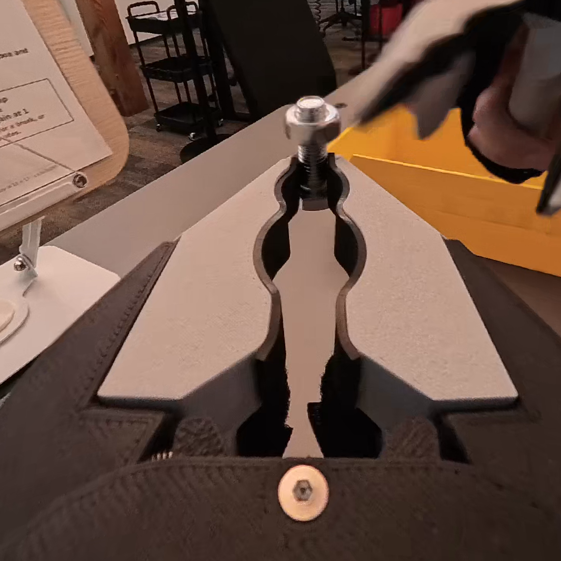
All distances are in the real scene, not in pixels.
**Question:** How far is the point at x=0, y=178 located from the point at x=253, y=62?
**Answer:** 30.3 inches

**Question:** How far is the point at x=331, y=148 located from the point at x=522, y=75?
**Answer:** 11.5 inches

**Question:** How far is the point at x=23, y=474 located from the point at x=198, y=14?
**Answer:** 102.9 inches

**Question:** Need depth of the point at x=85, y=296 from the camera.
**Answer:** 18.5 inches

**Question:** What is the distance between the camera and the point at x=0, y=178?
**Answer:** 13.4 inches

**Question:** How far away from the viewer does the point at x=23, y=474 sit?
**Answer:** 2.6 inches

**Question:** Estimate depth: the point at x=331, y=148.
**Answer:** 17.9 inches

